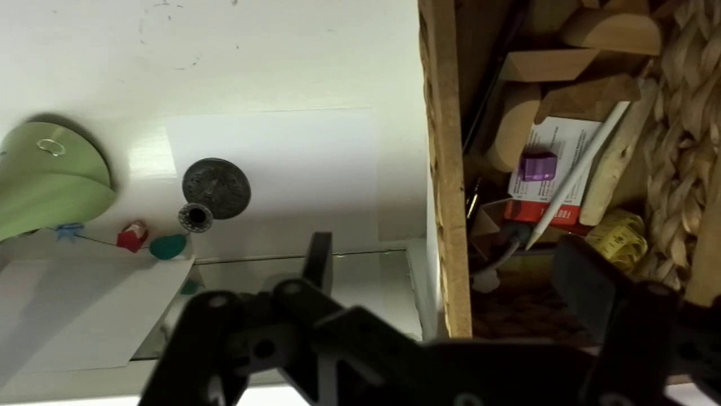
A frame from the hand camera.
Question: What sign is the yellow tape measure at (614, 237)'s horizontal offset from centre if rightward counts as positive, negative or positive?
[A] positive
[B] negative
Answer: A

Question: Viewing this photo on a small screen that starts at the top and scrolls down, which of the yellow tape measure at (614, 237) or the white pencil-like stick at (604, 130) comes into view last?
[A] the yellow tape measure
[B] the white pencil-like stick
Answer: A

